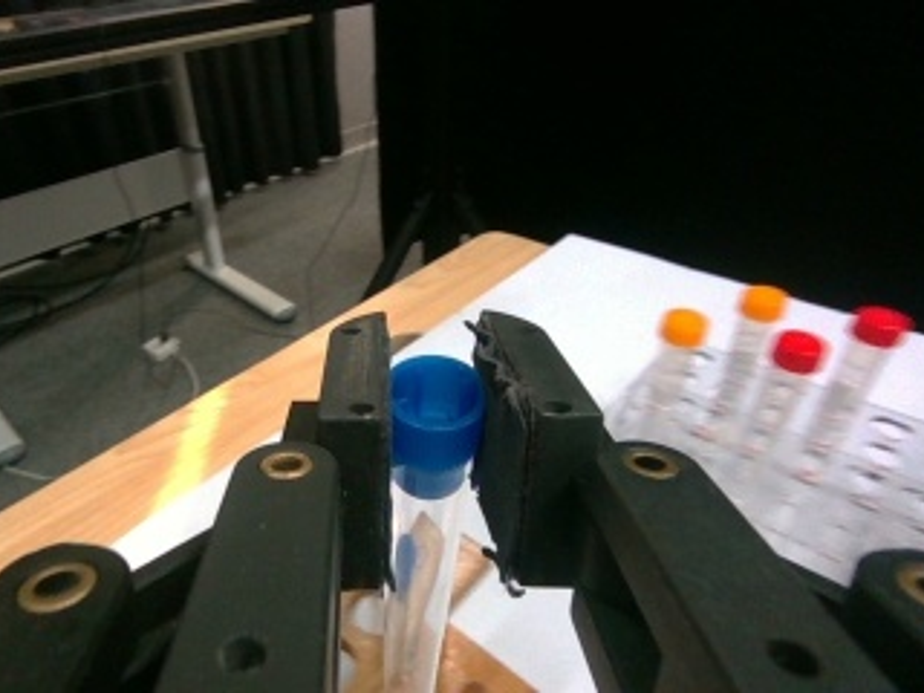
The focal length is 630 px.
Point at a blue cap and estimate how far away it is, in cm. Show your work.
Pixel: (434, 382)
Opposite edges: (437, 356), (437, 498)
Span in the image = 498 - 356 = 142 px
Physical span ~ 2.1 cm
Depth = focal length * physical span / span in the image = 630 * 2.1 / 142 = 9.3 cm
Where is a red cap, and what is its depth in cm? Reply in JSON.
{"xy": [879, 324], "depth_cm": 29.0}
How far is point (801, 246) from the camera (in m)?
0.931
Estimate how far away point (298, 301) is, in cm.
179.0
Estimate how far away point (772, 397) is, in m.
0.313
